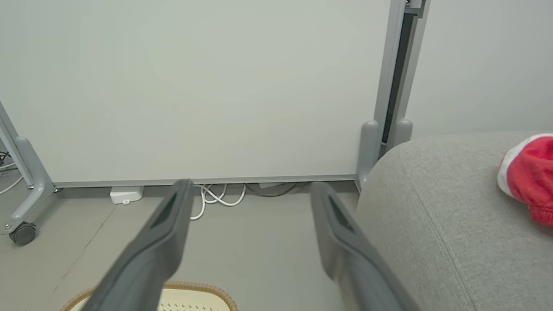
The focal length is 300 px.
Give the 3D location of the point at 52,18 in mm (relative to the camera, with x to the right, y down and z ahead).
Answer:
(-496, -306, 625)

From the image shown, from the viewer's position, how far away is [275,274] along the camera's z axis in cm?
66.3

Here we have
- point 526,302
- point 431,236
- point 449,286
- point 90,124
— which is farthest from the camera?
point 90,124

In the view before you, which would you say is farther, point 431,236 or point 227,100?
point 227,100

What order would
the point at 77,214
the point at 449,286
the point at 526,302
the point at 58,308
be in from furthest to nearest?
the point at 77,214
the point at 58,308
the point at 449,286
the point at 526,302

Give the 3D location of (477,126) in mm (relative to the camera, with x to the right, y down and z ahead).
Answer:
(502, -72, 773)

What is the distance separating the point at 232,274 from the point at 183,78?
474 mm

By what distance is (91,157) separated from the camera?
81.6cm

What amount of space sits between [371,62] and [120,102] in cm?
61.1

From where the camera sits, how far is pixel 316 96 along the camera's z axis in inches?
28.71

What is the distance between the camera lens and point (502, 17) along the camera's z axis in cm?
63.7

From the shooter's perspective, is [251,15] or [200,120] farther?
[200,120]

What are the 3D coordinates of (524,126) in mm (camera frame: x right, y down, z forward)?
(619, -72, 769)

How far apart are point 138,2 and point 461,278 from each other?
2.354 ft

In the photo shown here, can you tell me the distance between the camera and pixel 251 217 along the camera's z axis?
2.705 ft

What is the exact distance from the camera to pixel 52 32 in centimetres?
63.9

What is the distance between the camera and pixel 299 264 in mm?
686

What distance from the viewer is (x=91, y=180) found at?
0.859 meters

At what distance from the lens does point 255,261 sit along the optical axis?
27.47 inches

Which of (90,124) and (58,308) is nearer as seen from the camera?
(58,308)

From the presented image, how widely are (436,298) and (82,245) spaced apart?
828 mm

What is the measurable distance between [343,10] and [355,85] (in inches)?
6.48

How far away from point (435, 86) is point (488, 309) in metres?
0.594
